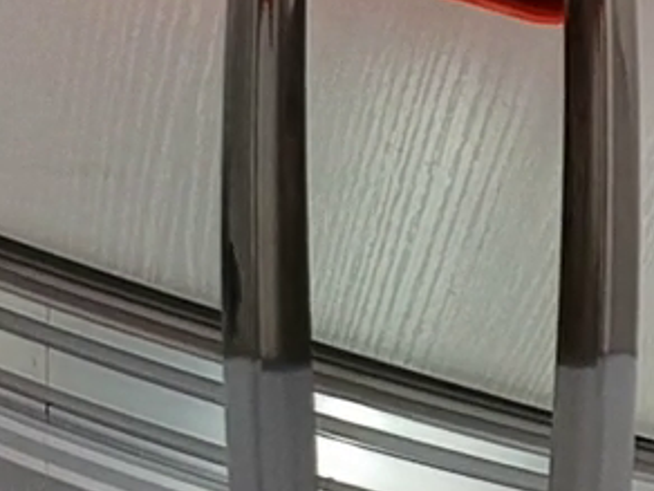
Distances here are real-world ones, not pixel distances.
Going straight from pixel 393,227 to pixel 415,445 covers eighty millimetres.
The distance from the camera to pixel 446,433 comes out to two hundred fifty-eight millimetres.
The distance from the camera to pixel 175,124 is two hundred thirty-six millimetres.
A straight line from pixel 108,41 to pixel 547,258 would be one hundred fifty-two millimetres long.
